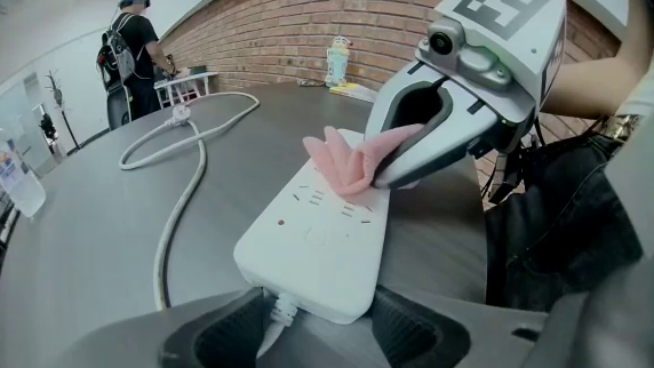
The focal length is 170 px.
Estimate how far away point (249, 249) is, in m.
0.095
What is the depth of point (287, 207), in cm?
12.0
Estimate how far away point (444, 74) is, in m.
0.099
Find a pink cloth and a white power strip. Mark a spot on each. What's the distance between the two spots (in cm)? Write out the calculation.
Pink cloth: at (342, 161), depth ≈ 14.2 cm
White power strip: at (313, 248), depth ≈ 10.0 cm
Difference in the image plane ≈ 6.6 cm
Depth difference = 14.2 − 10.0 = 4.2 cm
Total distance = √(difference in the image plane² + depth difference²) = √(6.6² + 4.2²) = 7.8 cm
